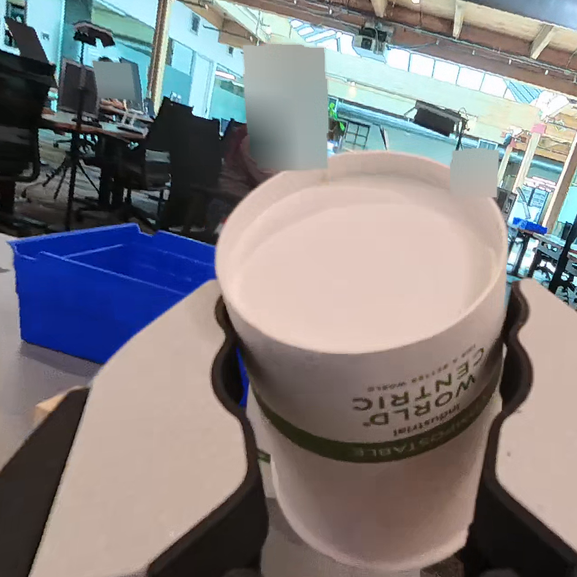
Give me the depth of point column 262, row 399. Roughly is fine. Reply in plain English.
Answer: About 12 centimeters.
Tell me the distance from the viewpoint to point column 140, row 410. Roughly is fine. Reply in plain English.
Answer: The depth is 9 centimeters.
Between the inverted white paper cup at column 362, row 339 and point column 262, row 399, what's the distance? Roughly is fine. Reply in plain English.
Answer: Just about 4 centimeters.
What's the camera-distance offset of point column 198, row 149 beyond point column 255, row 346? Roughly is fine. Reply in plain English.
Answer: Estimated 239 centimeters.
